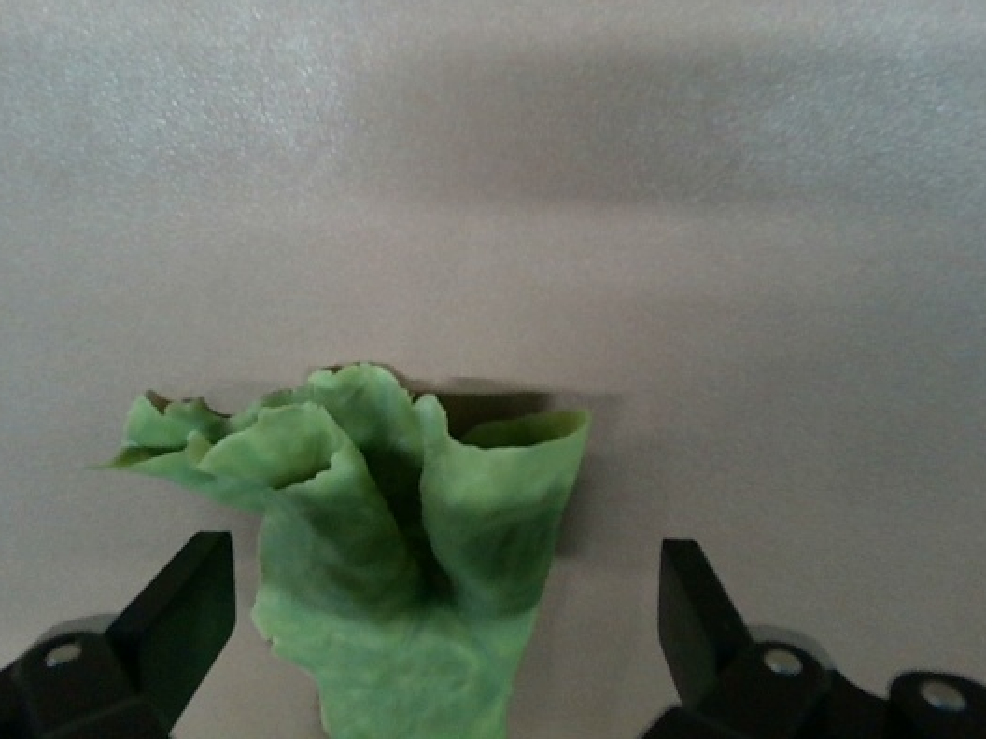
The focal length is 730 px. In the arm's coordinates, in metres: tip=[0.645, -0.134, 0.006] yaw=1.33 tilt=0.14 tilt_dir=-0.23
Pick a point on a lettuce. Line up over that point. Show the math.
Lettuce: at (396, 551)
Where the gripper would land: (447, 572)
Error right in the picture ≈ -0.010 m
Error up in the picture ≈ 0.011 m
Picture right, in the arm's axes = (cos(yaw), sin(yaw)) = (cos(1.33), sin(1.33)) = (0.238, 0.971)
Picture up, in the arm's axes = (-sin(yaw), cos(yaw)) = (-0.971, 0.238)
Move = error right · picture right + error up · picture up = -0.010 · (0.238, 0.971) + 0.011 · (-0.971, 0.238) = (-0.013, -0.007) m
Target = tip + move = (0.645, -0.134) + (-0.013, -0.007) = (0.632, -0.141) m
Length of the move = √((-0.013)² + (-0.007)²) = 0.015 m
Lined up to begin with (within 0.02 m)? 0.015 < 0.02, so yes
